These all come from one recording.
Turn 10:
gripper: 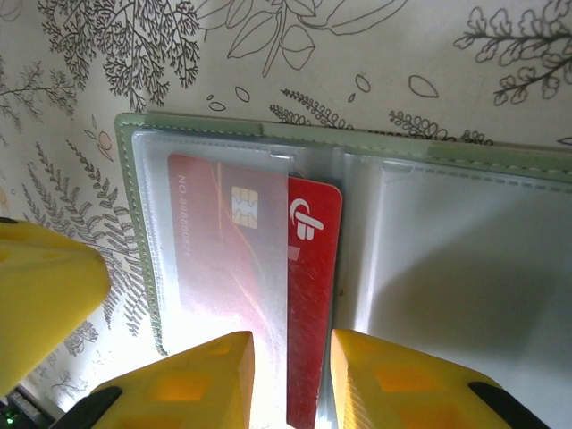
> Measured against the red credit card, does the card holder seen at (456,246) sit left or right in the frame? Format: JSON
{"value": "right"}
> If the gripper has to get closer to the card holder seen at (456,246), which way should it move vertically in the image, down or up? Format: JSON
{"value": "up"}
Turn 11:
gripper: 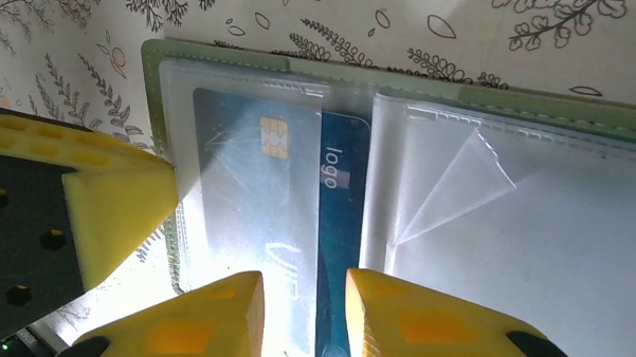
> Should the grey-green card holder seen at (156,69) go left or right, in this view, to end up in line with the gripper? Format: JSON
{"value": "right"}
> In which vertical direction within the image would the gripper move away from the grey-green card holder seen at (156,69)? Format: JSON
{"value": "down"}
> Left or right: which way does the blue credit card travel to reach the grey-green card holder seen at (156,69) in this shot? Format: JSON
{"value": "left"}
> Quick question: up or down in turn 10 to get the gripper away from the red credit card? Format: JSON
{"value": "down"}
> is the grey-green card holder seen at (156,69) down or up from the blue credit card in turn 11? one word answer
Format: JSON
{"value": "up"}
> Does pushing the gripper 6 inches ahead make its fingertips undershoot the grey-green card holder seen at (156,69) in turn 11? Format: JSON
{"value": false}
